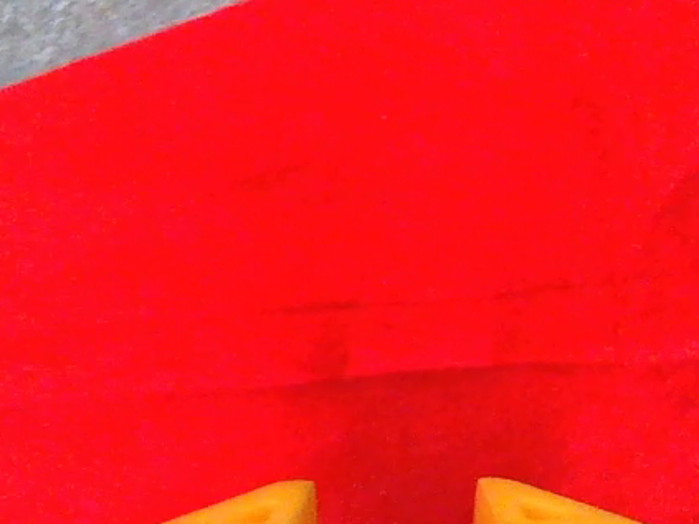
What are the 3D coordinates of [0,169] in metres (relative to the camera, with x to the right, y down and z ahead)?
(-0.058, -0.016, 0.112)

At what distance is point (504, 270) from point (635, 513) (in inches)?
1.77

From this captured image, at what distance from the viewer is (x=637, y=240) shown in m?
0.10

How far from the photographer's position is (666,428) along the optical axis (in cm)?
10.1

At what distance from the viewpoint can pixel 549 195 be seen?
0.342 ft

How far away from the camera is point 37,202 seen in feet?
0.36

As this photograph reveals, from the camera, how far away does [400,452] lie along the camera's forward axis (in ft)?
0.35

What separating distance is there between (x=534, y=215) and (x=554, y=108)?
0.02 meters

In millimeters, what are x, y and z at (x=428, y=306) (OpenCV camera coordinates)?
(13, 7, 106)

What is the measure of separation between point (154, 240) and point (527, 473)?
0.238ft

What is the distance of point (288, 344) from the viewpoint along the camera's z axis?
0.11 m

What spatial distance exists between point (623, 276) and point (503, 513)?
0.05 meters

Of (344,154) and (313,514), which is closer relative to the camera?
(313,514)

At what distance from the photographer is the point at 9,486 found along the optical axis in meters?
0.11

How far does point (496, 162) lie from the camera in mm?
105

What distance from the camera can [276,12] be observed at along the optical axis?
110 mm

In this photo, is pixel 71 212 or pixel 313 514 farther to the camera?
pixel 71 212

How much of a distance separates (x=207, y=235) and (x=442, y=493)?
0.188 ft

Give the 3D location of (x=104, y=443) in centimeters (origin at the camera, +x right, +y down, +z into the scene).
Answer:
(-4.0, 3.0, 10.9)

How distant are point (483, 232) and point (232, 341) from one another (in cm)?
4.5
